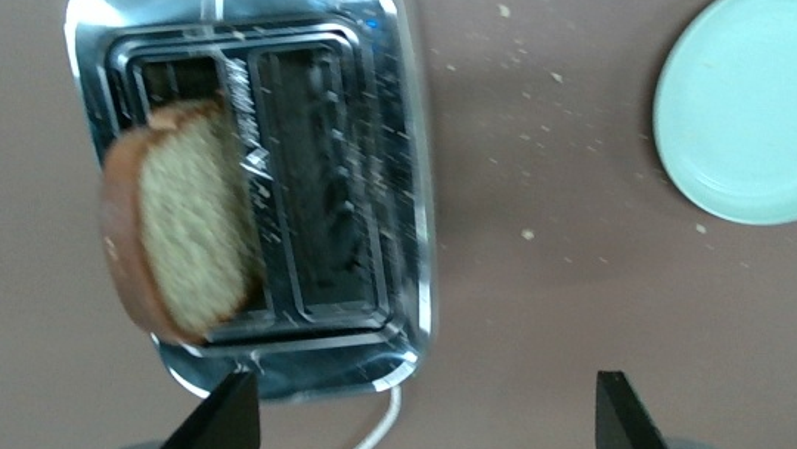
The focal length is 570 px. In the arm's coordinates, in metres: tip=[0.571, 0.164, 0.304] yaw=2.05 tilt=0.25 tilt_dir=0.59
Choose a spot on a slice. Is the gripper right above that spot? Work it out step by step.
Slice: at (176, 223)
Spot straight below the gripper: (439, 118)
Error right in the image ≈ -0.111 m
Error up in the image ≈ 0.012 m (measured in the arm's xy plane; from this camera angle, the point appears below the landing spot)
Image right, in the arm's axes = (cos(yaw), sin(yaw)) = (cos(2.05), sin(2.05)) = (-0.461, 0.887)
Image up, in the arm's axes = (-sin(yaw), cos(yaw)) = (-0.887, -0.461)
Move = error right * image right + error up * image up = -0.111 * (-0.461, 0.887) + 0.012 * (-0.887, -0.461) = (0.041, -0.104) m
Target = tip + move = (0.571, 0.164) + (0.041, -0.104) = (0.612, 0.060) m
Length of the move = sqrt(0.041^2 + (-0.104)^2) = 0.112 m
Lined up (within 0.02 m)? 0.112 >= 0.02, so no
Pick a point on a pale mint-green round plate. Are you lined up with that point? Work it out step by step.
Pale mint-green round plate: at (780, 105)
Spot straight below the gripper: (439, 118)
Error right in the image ≈ 0.276 m
Error up in the image ≈ 0.002 m
Image right, in the arm's axes = (cos(yaw), sin(yaw)) = (cos(2.05), sin(2.05)) = (-0.461, 0.887)
Image up, in the arm's axes = (-sin(yaw), cos(yaw)) = (-0.887, -0.461)
Move = error right * image right + error up * image up = 0.276 * (-0.461, 0.887) + 0.002 * (-0.887, -0.461) = (-0.129, 0.244) m
Target = tip + move = (0.571, 0.164) + (-0.129, 0.244) = (0.442, 0.408) m
Length of the move = sqrt((-0.129)^2 + 0.244^2) = 0.276 m
Lined up (within 0.02 m)? 0.276 >= 0.02, so no
